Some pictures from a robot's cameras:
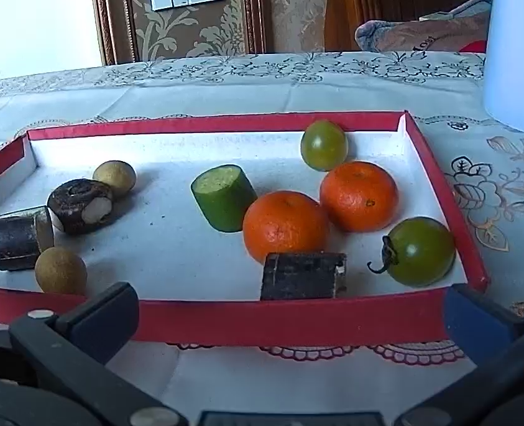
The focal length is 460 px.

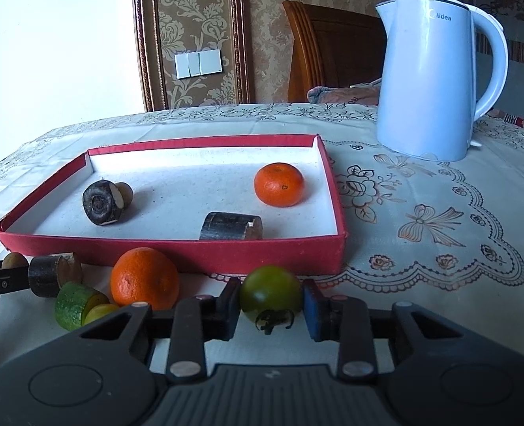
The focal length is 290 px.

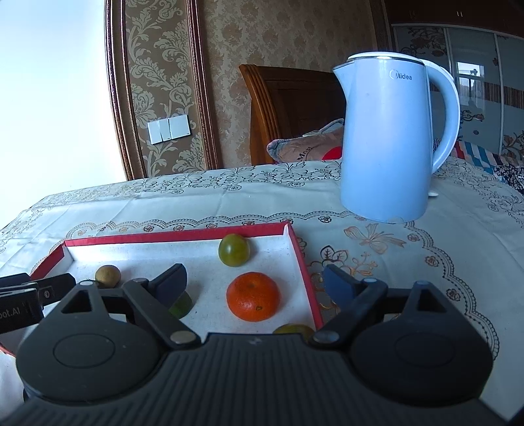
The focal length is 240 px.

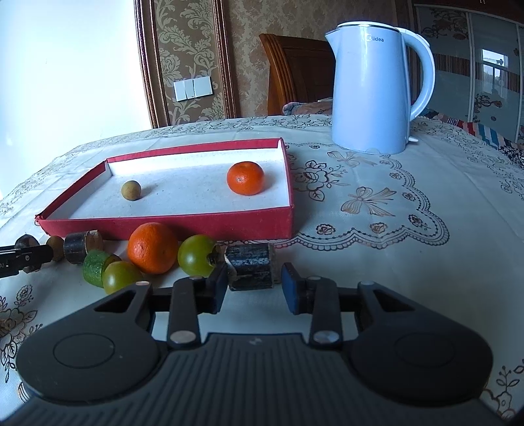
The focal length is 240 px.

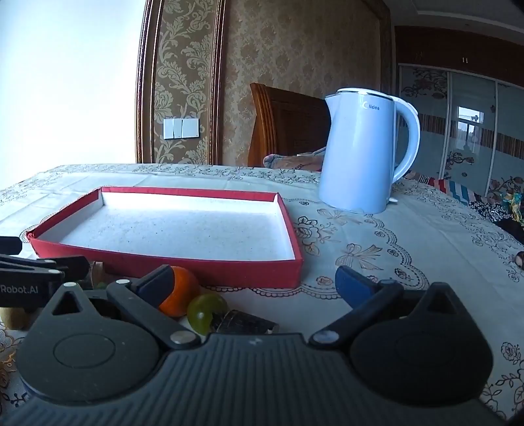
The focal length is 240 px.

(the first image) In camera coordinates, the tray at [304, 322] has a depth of 179 mm.
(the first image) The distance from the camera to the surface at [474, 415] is 58 mm.
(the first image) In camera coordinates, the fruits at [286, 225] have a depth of 220 mm.
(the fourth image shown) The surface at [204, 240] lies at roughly 180 mm from the camera.
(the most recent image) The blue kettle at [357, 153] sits 415 mm from the camera.
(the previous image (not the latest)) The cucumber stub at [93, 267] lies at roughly 165 mm from the camera.
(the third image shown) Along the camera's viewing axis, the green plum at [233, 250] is 247 mm out.
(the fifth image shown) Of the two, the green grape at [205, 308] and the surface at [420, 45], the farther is the surface at [420, 45].
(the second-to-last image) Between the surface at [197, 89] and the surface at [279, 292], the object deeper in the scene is the surface at [197, 89].
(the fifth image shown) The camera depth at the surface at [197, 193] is 387 mm.
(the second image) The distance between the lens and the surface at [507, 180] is 287 mm.
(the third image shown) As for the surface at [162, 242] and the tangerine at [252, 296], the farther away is the surface at [162, 242].
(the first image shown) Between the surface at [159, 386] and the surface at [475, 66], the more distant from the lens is the surface at [475, 66].
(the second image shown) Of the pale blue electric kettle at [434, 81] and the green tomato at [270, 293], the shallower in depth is the green tomato.
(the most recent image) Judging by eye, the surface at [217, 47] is 1012 mm from the camera.
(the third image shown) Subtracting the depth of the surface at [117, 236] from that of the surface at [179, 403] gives -240 mm.
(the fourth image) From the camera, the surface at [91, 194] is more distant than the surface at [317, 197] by 68 mm.
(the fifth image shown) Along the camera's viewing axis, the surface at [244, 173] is 649 mm out.
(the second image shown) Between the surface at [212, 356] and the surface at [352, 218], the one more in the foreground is the surface at [212, 356].
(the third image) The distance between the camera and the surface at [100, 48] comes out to 639 mm.
